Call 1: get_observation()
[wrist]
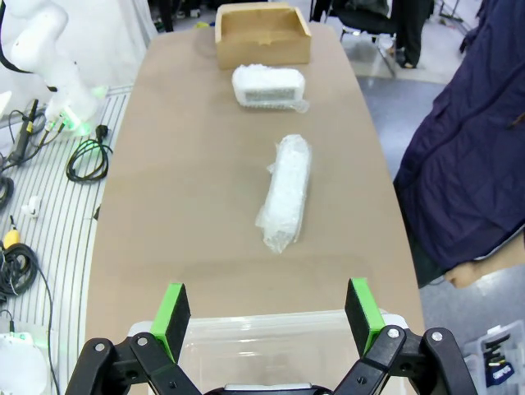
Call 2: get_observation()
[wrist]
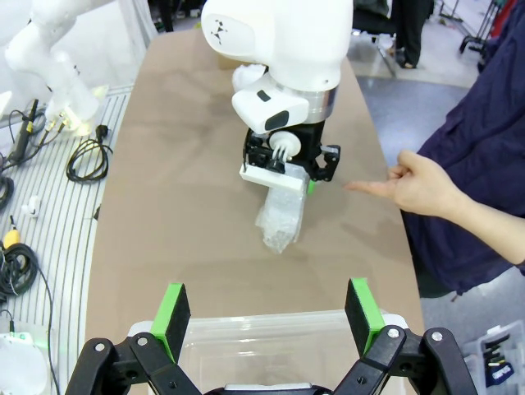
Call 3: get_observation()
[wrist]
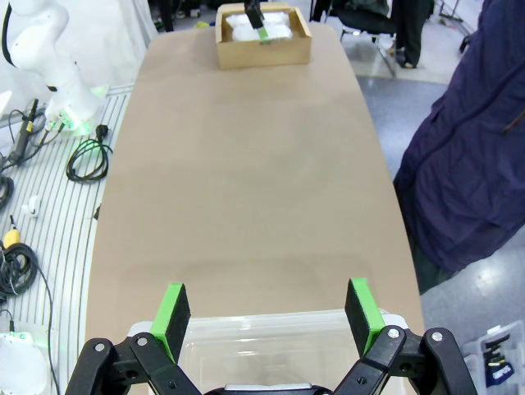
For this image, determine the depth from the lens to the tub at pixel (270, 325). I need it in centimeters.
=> approx. 45 centimetres
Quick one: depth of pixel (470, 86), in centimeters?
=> approx. 42 centimetres
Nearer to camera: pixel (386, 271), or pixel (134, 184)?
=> pixel (386, 271)
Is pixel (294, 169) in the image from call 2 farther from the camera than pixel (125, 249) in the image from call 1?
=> no
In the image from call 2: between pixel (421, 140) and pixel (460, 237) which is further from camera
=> pixel (421, 140)
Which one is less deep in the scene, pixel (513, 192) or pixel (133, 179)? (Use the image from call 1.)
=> pixel (513, 192)
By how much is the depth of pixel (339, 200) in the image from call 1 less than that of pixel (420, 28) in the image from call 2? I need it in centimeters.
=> 132 centimetres
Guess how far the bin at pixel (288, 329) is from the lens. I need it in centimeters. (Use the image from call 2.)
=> approx. 45 centimetres
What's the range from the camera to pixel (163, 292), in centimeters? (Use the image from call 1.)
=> approx. 48 centimetres
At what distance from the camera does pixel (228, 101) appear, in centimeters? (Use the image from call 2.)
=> approx. 68 centimetres
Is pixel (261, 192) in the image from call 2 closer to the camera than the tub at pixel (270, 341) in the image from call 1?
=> no
